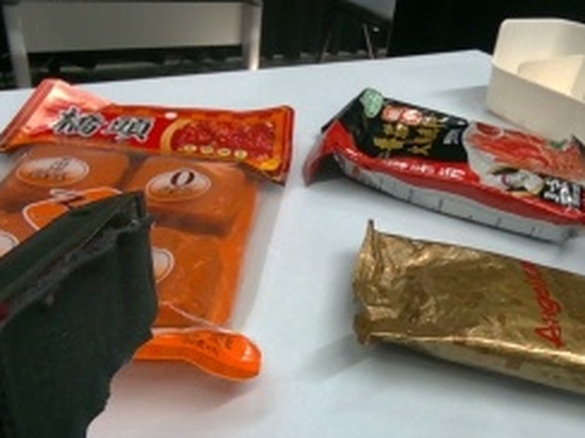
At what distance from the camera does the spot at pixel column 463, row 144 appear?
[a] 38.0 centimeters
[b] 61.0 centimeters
[a] 38.0 centimeters
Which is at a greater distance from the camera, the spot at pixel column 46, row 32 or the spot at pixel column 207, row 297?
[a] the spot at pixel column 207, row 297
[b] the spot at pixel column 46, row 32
[b] the spot at pixel column 46, row 32
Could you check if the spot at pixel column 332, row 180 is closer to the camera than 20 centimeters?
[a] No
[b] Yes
[a] No
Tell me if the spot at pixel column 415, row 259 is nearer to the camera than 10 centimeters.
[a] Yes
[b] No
[b] No
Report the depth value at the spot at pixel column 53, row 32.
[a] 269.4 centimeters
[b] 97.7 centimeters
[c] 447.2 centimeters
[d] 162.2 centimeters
[d] 162.2 centimeters
